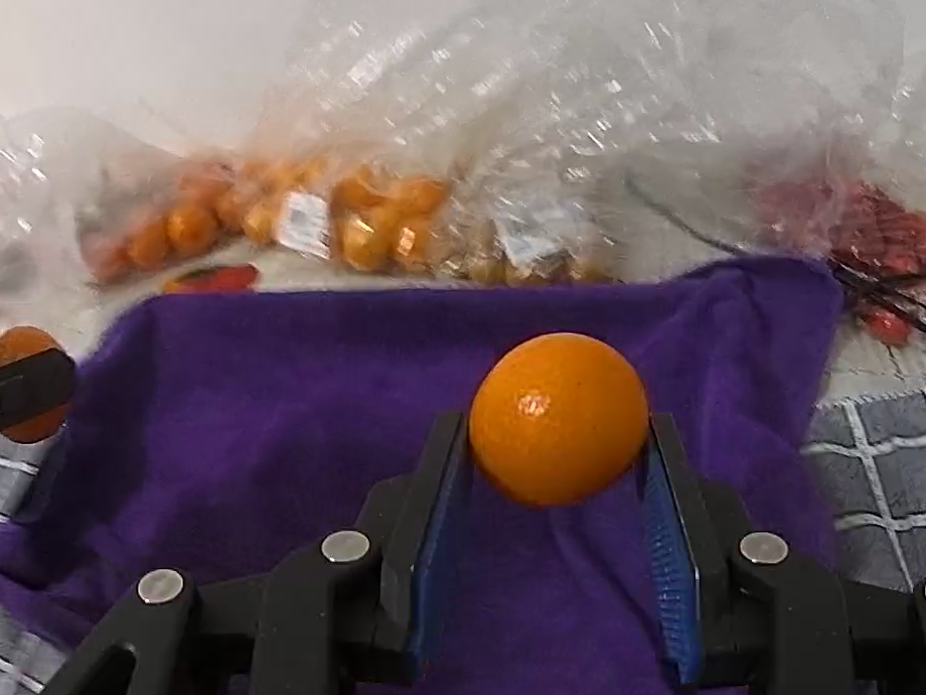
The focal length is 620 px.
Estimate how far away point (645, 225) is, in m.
0.333
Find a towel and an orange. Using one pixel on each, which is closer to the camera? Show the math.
Towel: pixel (232, 426), depth ≈ 28.0 cm
Orange: pixel (562, 413), depth ≈ 10.4 cm
Depths: 10.4 < 28.0
Answer: orange
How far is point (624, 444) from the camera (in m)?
0.105
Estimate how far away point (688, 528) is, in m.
0.080
